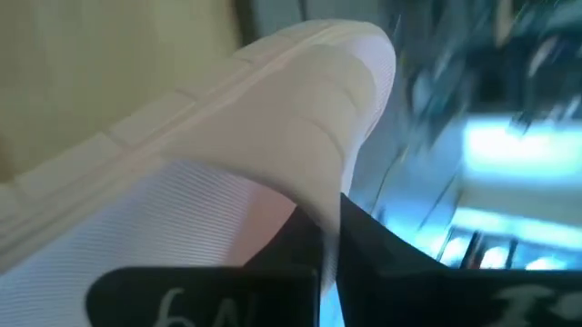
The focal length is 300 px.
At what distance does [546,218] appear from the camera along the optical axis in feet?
9.875

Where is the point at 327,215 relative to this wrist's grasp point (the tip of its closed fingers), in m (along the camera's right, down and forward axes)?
(0.000, -0.003, -0.025)

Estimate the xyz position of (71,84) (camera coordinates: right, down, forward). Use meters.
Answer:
(-0.184, -0.065, 0.245)

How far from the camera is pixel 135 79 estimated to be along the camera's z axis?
283 mm

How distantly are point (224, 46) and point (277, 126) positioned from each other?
11.41 inches

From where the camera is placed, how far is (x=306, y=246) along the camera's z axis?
6.7cm

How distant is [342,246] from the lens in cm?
7.6

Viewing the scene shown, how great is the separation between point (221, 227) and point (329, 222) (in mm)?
78

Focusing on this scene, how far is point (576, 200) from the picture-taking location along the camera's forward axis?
2.899 metres

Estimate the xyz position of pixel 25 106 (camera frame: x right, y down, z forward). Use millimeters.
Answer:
(-204, -43, 225)

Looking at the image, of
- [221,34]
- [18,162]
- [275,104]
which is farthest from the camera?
[221,34]

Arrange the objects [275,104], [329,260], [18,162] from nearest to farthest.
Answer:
[329,260] < [275,104] < [18,162]

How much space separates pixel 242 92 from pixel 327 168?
0.043 m

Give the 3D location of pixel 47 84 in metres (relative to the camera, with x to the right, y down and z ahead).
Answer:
(-0.194, -0.063, 0.234)

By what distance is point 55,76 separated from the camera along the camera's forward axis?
0.776 ft

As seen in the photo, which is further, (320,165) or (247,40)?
(247,40)

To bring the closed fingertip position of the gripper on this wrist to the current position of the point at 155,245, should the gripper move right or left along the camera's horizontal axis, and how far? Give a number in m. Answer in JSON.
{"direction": "left", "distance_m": 0.064}

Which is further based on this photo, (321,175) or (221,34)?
(221,34)

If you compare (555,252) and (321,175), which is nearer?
(321,175)

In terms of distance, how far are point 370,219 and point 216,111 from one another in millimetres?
62

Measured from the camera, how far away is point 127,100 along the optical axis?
28.0 cm

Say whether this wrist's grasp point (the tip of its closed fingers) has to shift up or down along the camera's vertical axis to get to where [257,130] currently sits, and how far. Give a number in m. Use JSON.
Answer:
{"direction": "up", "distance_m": 0.029}

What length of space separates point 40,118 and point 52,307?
20.1cm

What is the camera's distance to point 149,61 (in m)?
0.292

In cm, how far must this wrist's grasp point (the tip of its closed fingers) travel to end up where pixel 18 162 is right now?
24.9

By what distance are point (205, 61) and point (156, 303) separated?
1.125ft

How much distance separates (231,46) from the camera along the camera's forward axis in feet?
1.184
